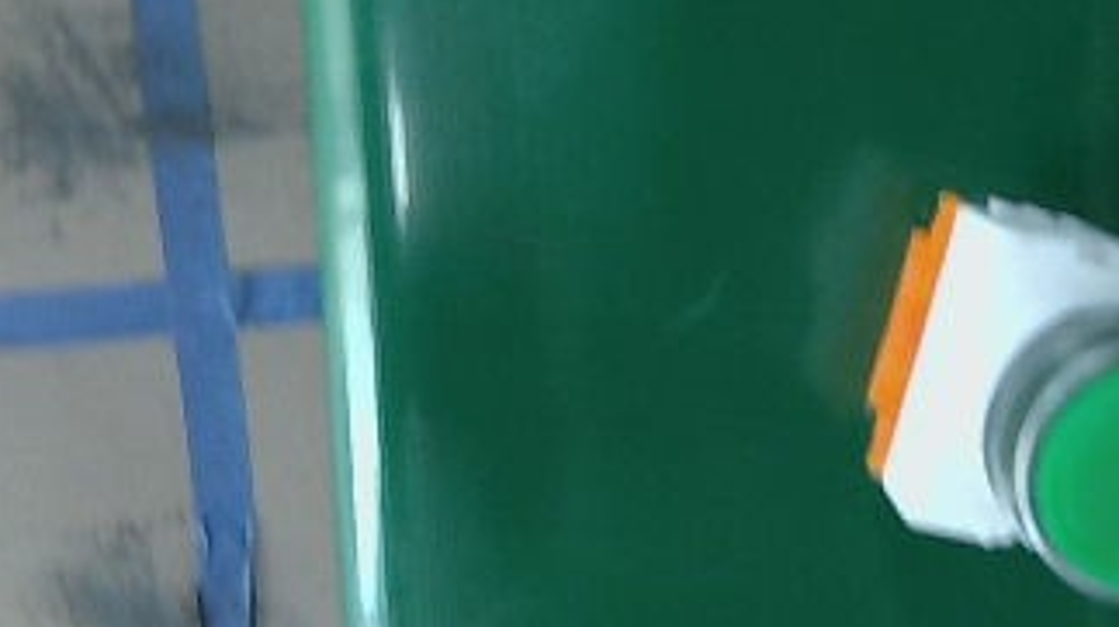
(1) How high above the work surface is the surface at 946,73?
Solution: 7.1 cm.
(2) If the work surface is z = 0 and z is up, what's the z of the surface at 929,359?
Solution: 8.7 cm.
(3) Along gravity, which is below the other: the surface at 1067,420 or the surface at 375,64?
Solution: The surface at 375,64.
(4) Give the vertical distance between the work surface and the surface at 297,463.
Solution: 0.0 cm.
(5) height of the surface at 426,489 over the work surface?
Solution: 7.2 cm.
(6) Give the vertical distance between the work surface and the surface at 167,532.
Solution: 0.0 cm.
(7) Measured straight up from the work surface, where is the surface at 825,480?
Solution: 7.2 cm.
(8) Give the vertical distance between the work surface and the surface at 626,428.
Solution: 7.2 cm.
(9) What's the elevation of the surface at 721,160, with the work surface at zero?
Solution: 7.1 cm.
